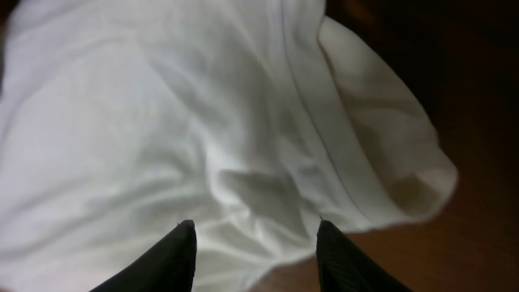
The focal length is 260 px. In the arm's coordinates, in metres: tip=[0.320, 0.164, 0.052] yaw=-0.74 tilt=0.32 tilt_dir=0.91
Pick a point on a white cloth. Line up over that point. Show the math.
White cloth: pixel (177, 120)
Going straight down, the gripper lands at: (260, 194)
Offset right in the picture ≈ -0.048 m
Offset up in the picture ≈ 0.042 m
Picture right, in the arm's axes = (cos(yaw), sin(yaw)) = (cos(-0.74), sin(-0.74)) = (0.738, -0.674)
Picture up, in the arm's axes = (-sin(yaw), cos(yaw)) = (0.674, 0.738)
Move = offset right * picture right + offset up * picture up = -0.048 * (0.738, -0.674) + 0.042 * (0.674, 0.738) = (-0.007, 0.063) m
Target = tip + move = (0.320, 0.164) + (-0.007, 0.063) = (0.313, 0.227) m
Distance to move = sqrt((-0.007)^2 + 0.063^2) = 0.063 m
Lined up already (within 0.02 m)? 0.063 >= 0.02, so no
